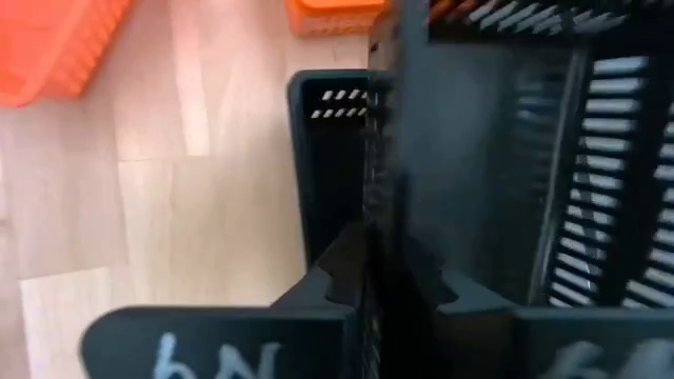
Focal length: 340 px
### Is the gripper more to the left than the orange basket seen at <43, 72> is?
Nope

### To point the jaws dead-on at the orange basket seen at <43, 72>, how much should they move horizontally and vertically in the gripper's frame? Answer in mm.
left 141 / up 52

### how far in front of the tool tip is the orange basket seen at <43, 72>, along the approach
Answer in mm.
65

